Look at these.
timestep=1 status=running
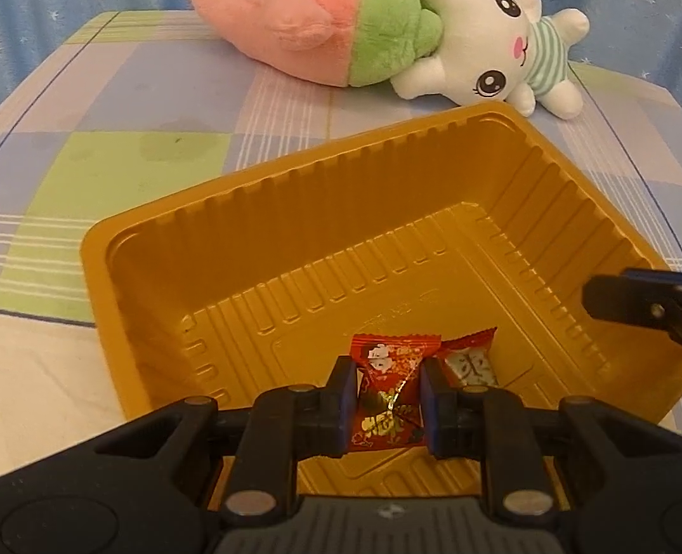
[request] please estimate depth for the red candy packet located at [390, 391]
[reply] Close to 15.0 cm.
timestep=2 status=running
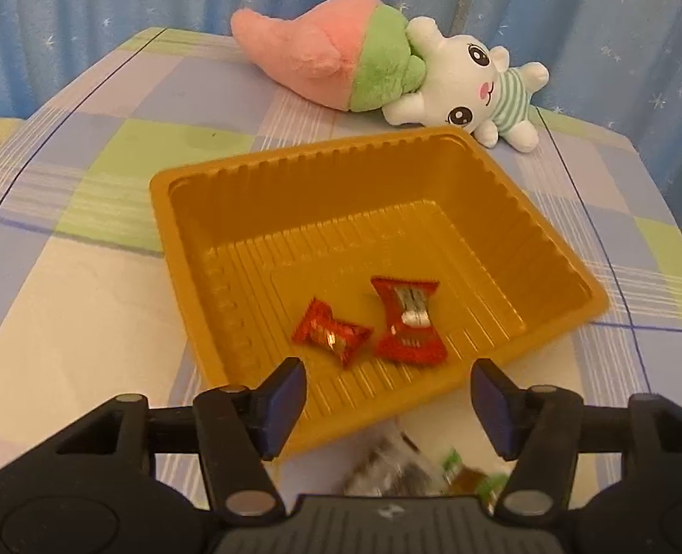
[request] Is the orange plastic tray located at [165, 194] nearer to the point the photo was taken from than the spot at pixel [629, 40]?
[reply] yes
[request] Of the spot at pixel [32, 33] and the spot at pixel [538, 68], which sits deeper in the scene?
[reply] I'd go with the spot at pixel [32, 33].
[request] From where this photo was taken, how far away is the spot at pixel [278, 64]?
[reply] Roughly 49.7 cm from the viewpoint.
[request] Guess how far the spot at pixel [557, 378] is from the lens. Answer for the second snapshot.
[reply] That's 33.3 cm.
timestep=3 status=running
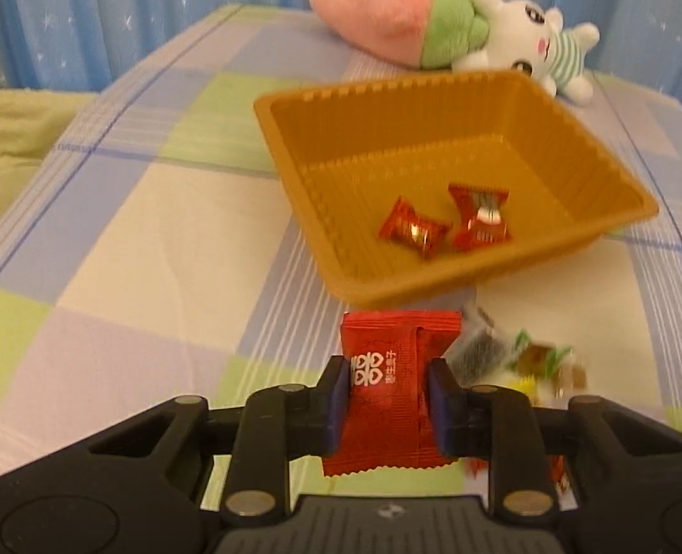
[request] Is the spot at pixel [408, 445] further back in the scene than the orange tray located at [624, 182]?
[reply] no
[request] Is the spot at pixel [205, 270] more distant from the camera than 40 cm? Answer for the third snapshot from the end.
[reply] no
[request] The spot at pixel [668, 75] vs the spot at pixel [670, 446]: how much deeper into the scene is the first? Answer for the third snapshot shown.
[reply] Around 55.8 cm deeper.
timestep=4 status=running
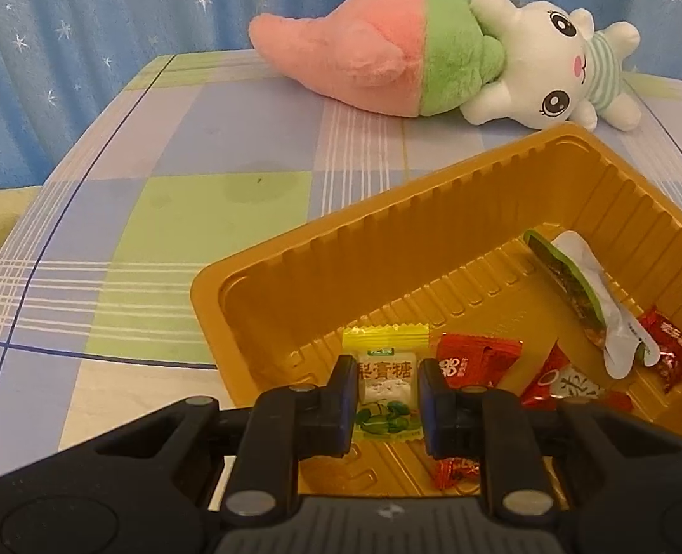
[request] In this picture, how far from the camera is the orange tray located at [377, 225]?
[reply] Looks like 25.5 cm.
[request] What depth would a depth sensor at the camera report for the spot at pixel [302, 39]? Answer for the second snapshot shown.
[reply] Roughly 43.4 cm.
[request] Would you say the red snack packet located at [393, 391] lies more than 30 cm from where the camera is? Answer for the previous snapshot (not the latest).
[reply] no
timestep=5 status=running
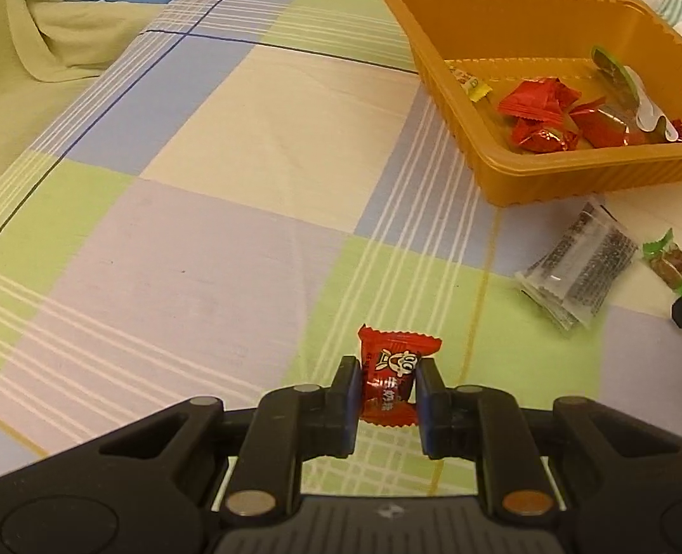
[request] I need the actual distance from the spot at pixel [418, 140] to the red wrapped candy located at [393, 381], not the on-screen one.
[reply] 20.2 cm or so.
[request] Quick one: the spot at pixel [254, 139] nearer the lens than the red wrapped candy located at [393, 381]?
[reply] no
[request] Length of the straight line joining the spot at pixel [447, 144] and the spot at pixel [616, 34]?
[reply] Roughly 24.3 cm in a straight line.
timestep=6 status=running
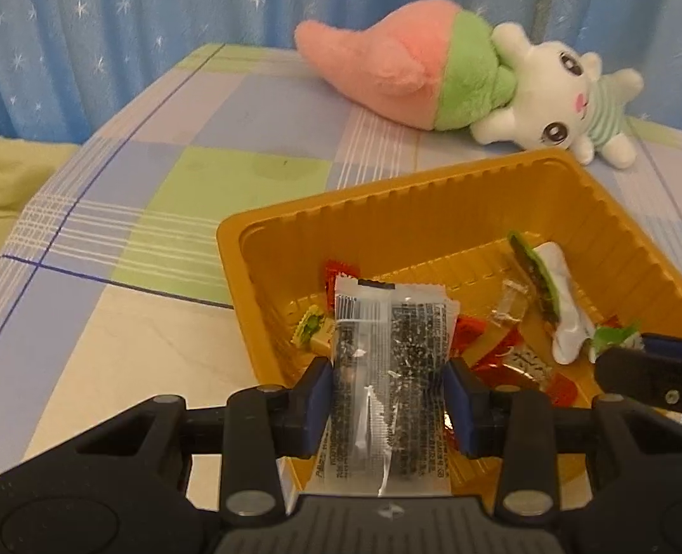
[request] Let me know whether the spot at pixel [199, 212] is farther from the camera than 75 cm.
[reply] no
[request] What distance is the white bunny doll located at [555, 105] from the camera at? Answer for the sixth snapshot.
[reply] 40.3 cm, roughly.
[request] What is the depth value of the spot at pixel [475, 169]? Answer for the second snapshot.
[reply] The spot at pixel [475, 169] sits about 38.8 cm away.
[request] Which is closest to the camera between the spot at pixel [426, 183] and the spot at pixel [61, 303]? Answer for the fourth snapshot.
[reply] It's the spot at pixel [426, 183].
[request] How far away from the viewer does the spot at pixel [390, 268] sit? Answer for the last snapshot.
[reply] 33.9 cm from the camera.
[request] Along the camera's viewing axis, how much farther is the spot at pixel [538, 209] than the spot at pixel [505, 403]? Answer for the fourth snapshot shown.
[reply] The spot at pixel [538, 209] is 21.5 cm farther back.
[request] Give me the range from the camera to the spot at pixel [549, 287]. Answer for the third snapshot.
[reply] About 34.0 cm.
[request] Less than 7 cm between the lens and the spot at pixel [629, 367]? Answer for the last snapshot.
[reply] no
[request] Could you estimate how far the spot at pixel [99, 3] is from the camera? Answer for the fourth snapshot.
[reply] About 55.0 cm.
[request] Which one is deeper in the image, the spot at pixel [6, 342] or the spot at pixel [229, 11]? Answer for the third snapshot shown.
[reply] I think the spot at pixel [229, 11].
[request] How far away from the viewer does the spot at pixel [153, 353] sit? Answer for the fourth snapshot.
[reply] Somewhere near 28.2 cm.
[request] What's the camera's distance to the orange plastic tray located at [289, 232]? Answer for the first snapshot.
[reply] The depth is 26.3 cm.
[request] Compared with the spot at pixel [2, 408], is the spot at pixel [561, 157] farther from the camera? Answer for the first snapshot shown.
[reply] yes
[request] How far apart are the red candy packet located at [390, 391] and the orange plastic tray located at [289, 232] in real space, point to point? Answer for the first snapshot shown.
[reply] approx 13.6 cm
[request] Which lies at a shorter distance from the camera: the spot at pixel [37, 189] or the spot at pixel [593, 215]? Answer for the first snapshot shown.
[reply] The spot at pixel [593, 215] is nearer.
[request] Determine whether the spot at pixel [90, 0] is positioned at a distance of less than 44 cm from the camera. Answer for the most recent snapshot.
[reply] no
